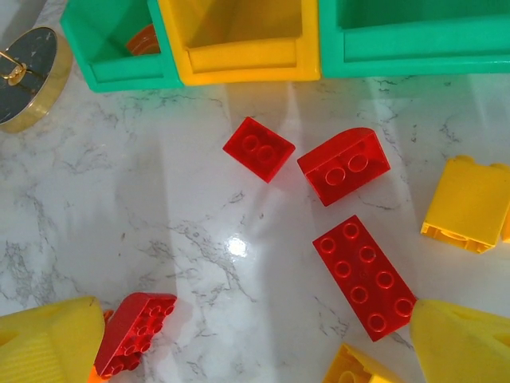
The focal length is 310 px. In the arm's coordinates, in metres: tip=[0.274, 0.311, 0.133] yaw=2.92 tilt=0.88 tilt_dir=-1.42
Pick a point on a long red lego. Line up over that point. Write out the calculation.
Long red lego: at (364, 276)
Where the gripper would land: (334, 316)
Offset right in the picture ≈ 0.022 m
Offset up in the picture ≈ 0.020 m
Picture right, in the arm's axes = (cos(yaw), sin(yaw)) = (cos(2.92), sin(2.92)) = (-0.976, 0.220)
Picture up, in the arm's axes = (-sin(yaw), cos(yaw)) = (-0.220, -0.976)
Move = offset right × picture right + offset up × picture up = 0.022 × (-0.976, 0.220) + 0.020 × (-0.220, -0.976) = (-0.026, -0.015) m
Goal = tip + move = (0.274, 0.311) + (-0.026, -0.015) = (0.248, 0.296) m
Length of the move = √((-0.026)² + (-0.015)²) = 0.030 m
Already lined up (within 0.02 m)? 0.030 ≥ 0.02, so no
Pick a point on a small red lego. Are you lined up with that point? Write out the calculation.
Small red lego: at (257, 148)
Where the gripper would land: (334, 316)
Offset right in the picture ≈ -0.040 m
Offset up in the picture ≈ 0.113 m
Picture right, in the arm's axes = (cos(yaw), sin(yaw)) = (cos(2.92), sin(2.92)) = (-0.976, 0.220)
Picture up, in the arm's axes = (-sin(yaw), cos(yaw)) = (-0.220, -0.976)
Move = offset right × picture right + offset up × picture up = -0.040 × (-0.976, 0.220) + 0.113 × (-0.220, -0.976) = (0.014, -0.119) m
Goal = tip + move = (0.274, 0.311) + (0.014, -0.119) = (0.288, 0.192) m
Length of the move = √(0.014² + (-0.119)²) = 0.120 m
Lined up (within 0.02 m)? 0.120 ≥ 0.02, so no
